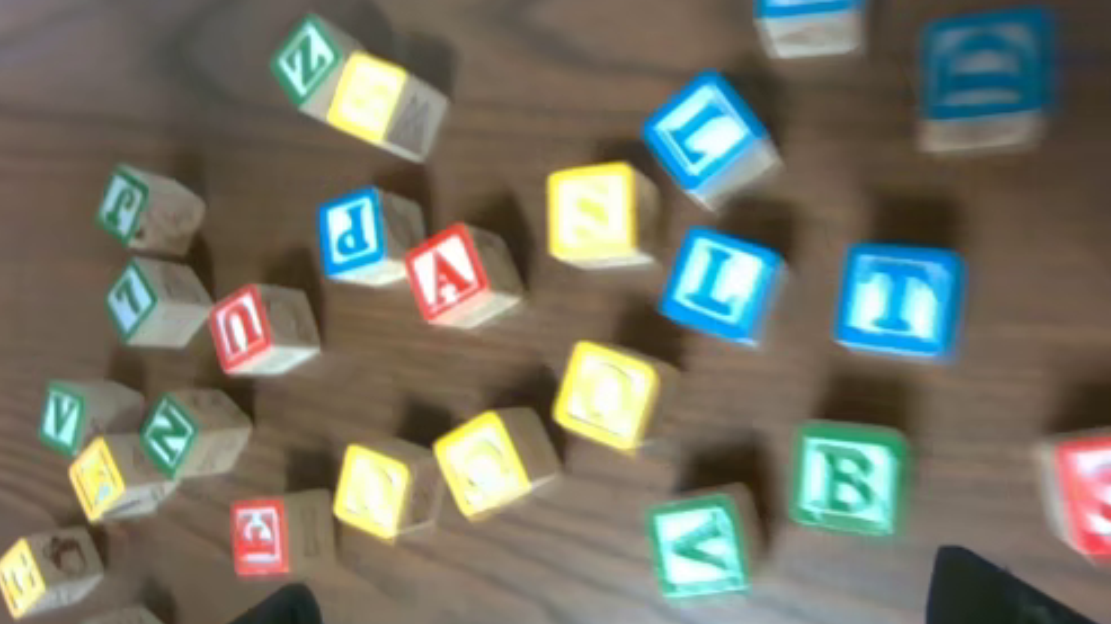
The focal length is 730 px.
What horizontal direction, left or right, takes the yellow cube at (x=600, y=194) to the yellow block at (x=375, y=79) in this picture? -> Left.
Direction in the image for moving the yellow cube at (x=600, y=194) to the green block at (x=850, y=465)? Answer up or down. -> Down.
For a robot that picked up the green block at (x=850, y=465), which way would it carry it to reach the yellow cube at (x=600, y=194), left or right in the frame? -> Left.
In the image, to move the yellow cube at (x=600, y=194) to the yellow block at (x=375, y=79), is the direction down or up? -> Up.
Based on the image, is the green block at (x=850, y=465) more than 60 mm across? -> No.
